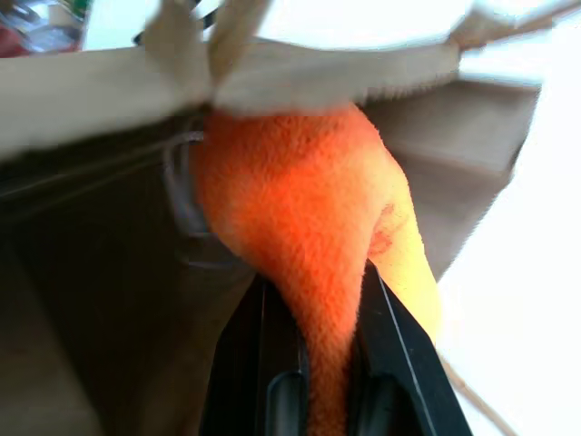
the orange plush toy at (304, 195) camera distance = 2.6 inches
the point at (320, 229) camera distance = 2.5 inches
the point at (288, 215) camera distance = 2.6 inches
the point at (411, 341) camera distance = 2.5 inches
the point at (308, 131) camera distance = 2.7 inches
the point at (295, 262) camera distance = 2.5 inches
